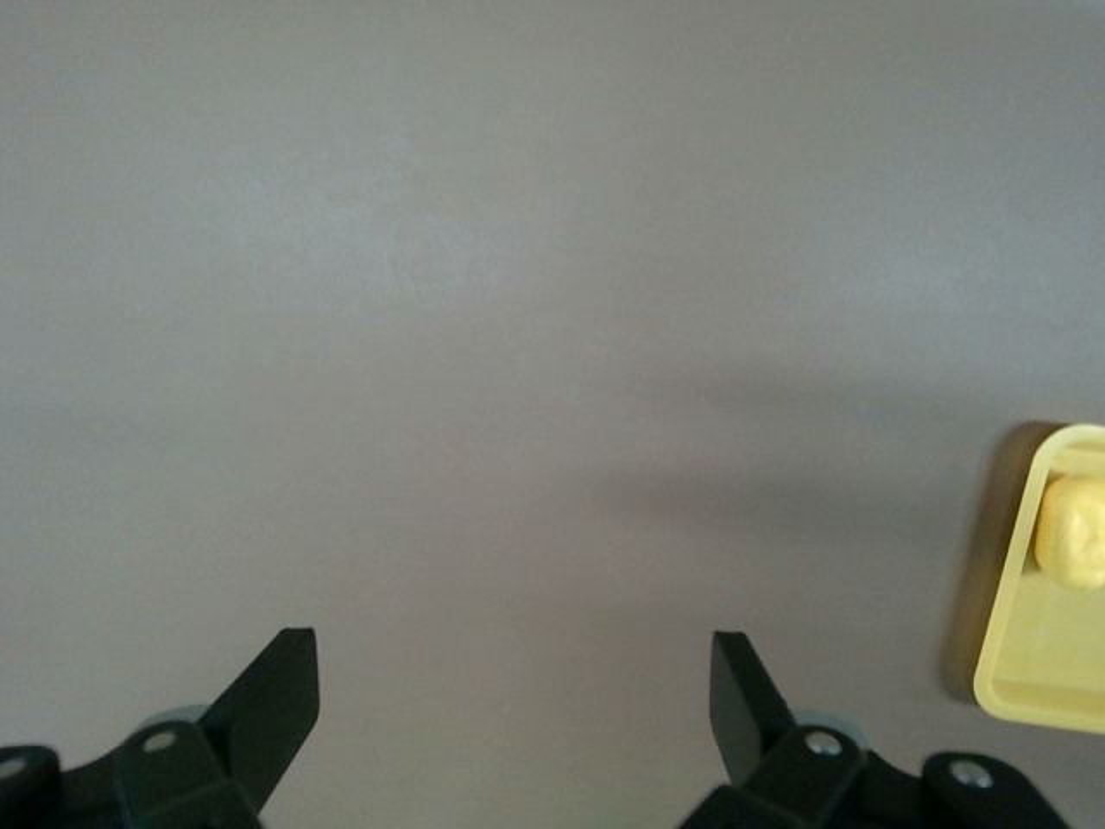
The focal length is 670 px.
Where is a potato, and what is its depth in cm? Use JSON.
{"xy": [1074, 527], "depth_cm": 52.9}
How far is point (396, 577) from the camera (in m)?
0.600
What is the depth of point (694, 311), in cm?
54.6
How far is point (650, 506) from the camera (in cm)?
57.5
